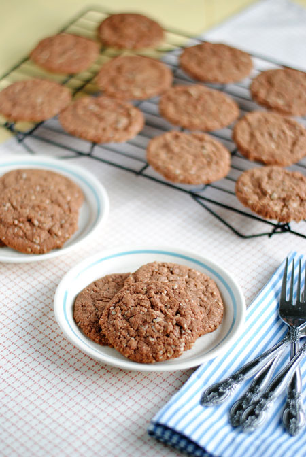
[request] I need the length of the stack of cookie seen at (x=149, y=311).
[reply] Estimated 12.0 centimeters.
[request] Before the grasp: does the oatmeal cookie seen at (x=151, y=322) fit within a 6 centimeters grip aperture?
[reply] no
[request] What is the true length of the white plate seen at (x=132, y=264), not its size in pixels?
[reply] My estimate is 16.0 centimeters.
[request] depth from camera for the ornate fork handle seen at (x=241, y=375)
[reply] Around 59.9 centimeters.
